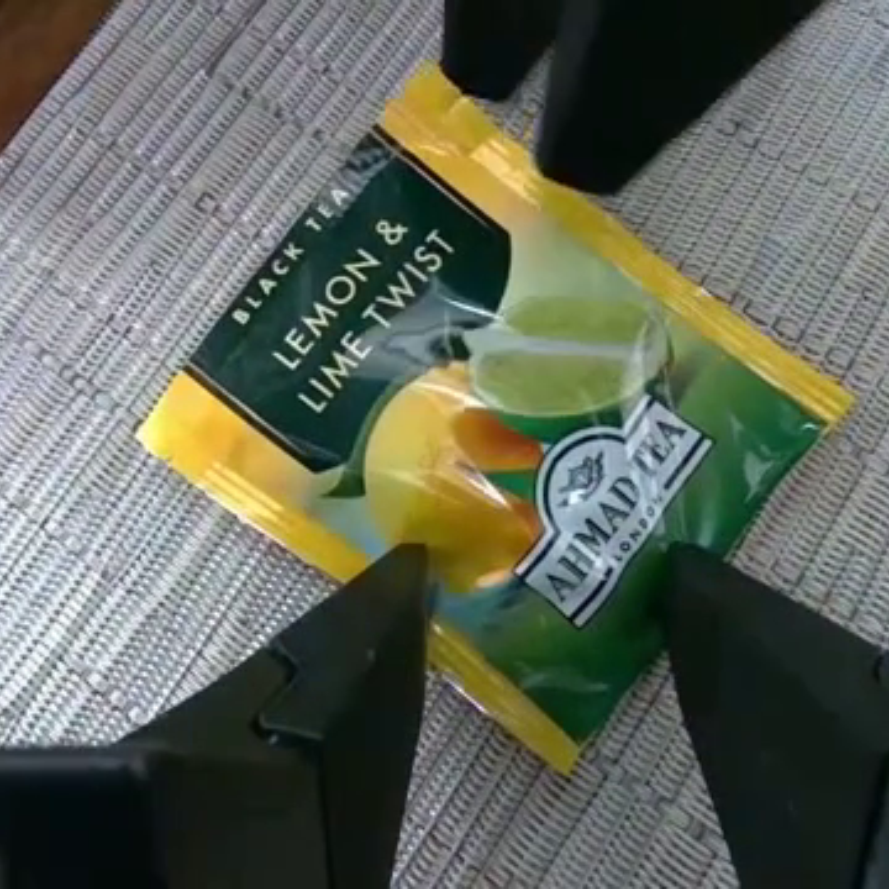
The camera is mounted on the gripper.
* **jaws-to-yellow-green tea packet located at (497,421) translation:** Left by 1 centimetre, up by 2 centimetres and forward by 1 centimetre
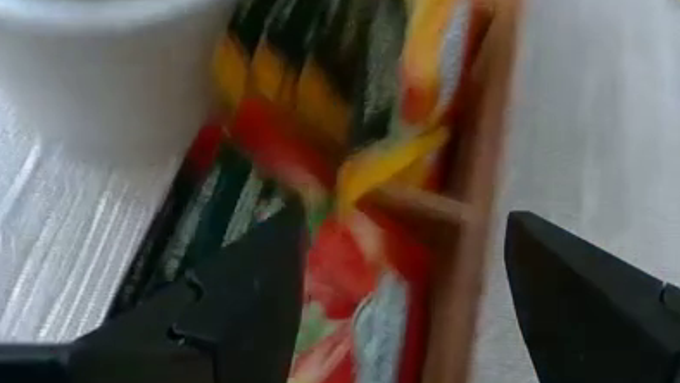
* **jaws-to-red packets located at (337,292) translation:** Left by 2 centimetres, down by 2 centimetres and forward by 1 centimetre
